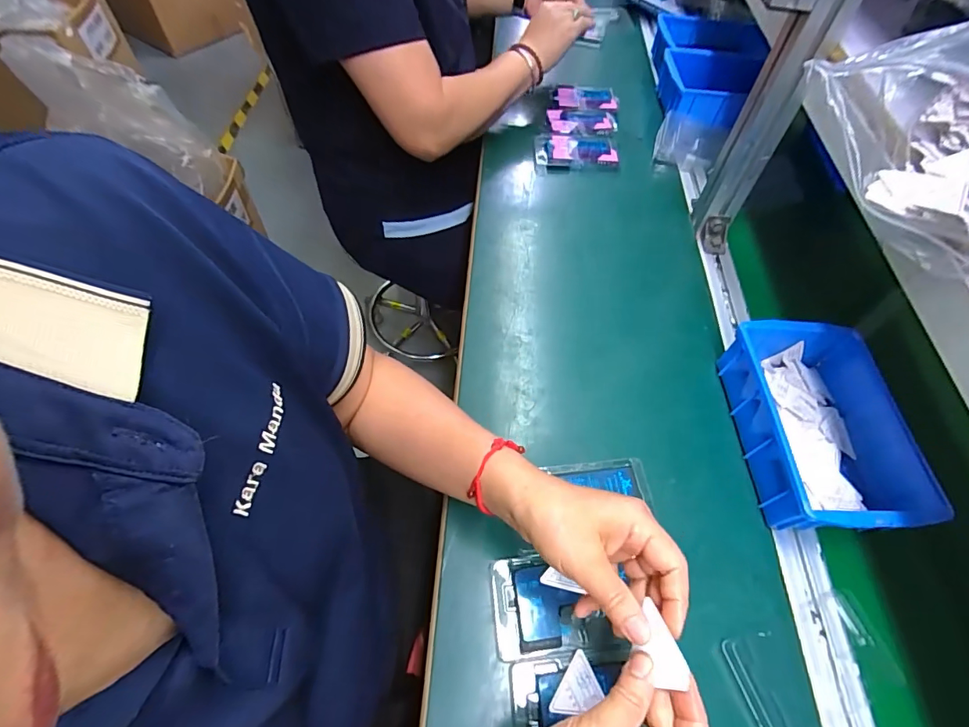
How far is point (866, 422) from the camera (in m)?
0.414
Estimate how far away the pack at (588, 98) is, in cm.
76.5
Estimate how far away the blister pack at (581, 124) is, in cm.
73.0
